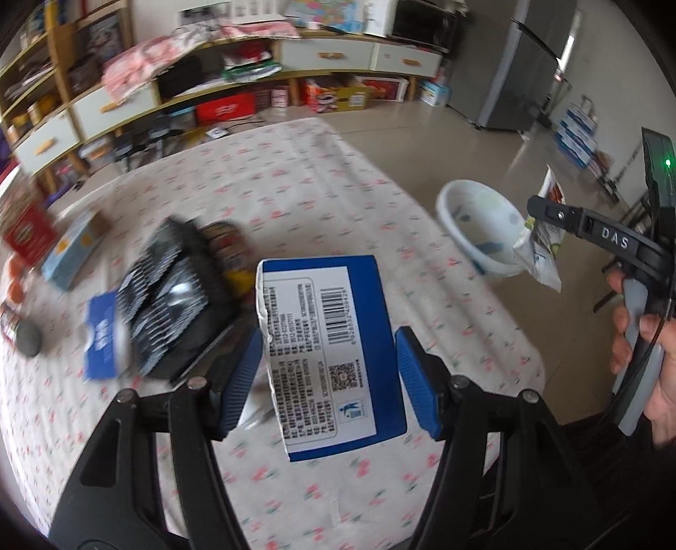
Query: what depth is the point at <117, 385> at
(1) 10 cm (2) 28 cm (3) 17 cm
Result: (3) 17 cm
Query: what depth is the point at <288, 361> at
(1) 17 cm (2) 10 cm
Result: (2) 10 cm
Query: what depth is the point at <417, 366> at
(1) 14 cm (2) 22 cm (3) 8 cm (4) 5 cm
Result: (3) 8 cm
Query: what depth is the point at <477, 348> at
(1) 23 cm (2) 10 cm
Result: (1) 23 cm
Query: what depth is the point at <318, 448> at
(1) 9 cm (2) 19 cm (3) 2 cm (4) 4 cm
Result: (1) 9 cm
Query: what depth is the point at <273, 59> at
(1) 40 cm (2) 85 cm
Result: (2) 85 cm
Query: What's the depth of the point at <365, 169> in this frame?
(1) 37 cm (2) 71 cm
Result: (1) 37 cm
